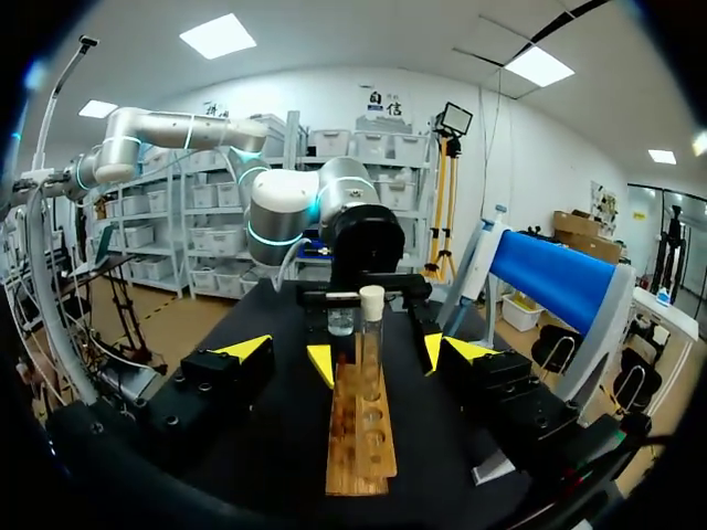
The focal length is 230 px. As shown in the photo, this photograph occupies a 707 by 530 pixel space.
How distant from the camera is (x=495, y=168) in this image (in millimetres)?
2254

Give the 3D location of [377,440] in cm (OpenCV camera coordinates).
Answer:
(1.8, 17.2, 17.0)

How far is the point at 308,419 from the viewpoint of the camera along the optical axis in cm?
27.0

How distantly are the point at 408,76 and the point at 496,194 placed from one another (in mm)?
1711

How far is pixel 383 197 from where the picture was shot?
1.79m

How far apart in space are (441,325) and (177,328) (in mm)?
2108

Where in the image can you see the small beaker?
[340,320]

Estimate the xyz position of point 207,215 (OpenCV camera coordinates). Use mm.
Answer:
(-1752, -490, 2265)

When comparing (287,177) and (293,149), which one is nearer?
(287,177)

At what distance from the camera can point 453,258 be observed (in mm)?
2500

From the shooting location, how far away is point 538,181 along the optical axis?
7.454ft

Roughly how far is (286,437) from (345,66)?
2.94 meters

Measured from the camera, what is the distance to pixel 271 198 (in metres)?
0.31

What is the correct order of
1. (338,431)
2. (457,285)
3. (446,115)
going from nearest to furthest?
(338,431) < (457,285) < (446,115)

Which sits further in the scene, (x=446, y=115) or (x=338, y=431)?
(x=446, y=115)

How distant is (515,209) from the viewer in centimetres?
237.0

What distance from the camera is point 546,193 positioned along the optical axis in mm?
2309

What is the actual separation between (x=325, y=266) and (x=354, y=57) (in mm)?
2285
